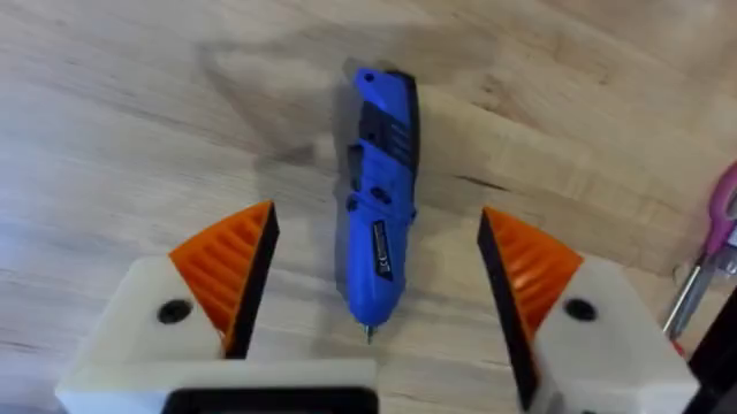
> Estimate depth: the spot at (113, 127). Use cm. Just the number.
29.2
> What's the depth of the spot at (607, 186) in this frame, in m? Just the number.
0.392
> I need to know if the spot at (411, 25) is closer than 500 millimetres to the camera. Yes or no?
Yes
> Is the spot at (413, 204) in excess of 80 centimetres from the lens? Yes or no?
No
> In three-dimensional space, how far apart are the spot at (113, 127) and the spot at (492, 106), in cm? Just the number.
28.4
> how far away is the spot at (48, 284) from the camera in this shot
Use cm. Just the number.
31.4
